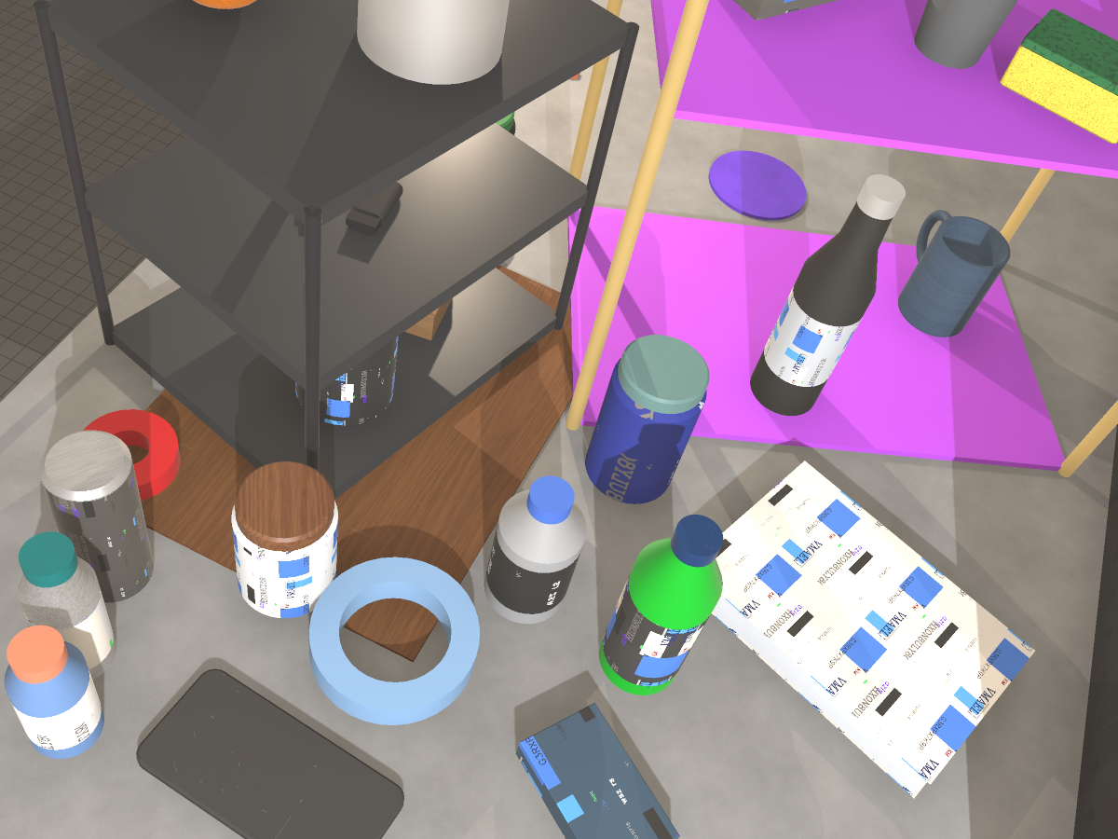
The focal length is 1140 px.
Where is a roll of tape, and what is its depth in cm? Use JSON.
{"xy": [378, 694], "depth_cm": 74.4}
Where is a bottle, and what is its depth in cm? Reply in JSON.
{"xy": [66, 598], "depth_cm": 67.0}
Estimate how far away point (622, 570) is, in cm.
86.7
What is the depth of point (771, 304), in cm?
106.7
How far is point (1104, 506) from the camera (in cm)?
99.1
